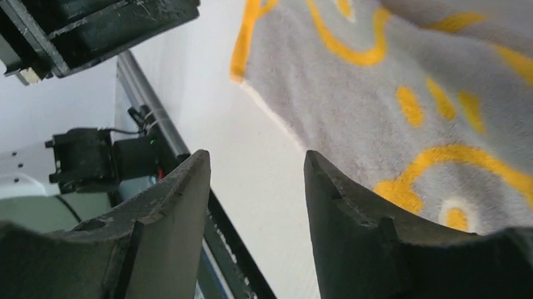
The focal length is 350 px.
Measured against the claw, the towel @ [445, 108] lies right.
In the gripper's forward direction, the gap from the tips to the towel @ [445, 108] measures 2.2 cm.
